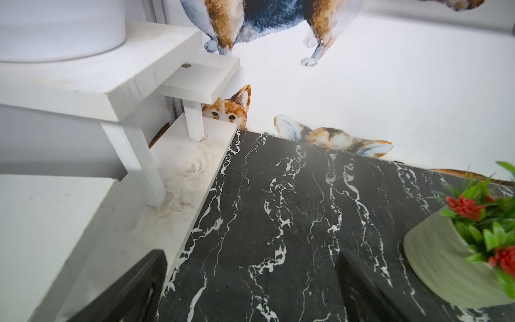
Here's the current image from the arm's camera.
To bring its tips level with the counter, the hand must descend 174 millimetres.
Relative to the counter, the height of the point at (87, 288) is 15 millimetres.
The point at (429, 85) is 159 millimetres above the counter.
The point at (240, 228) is 0 millimetres above the counter.
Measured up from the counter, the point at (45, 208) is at 158 millimetres.
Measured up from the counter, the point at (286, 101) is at 78 millimetres.
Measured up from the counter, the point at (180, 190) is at 16 millimetres.
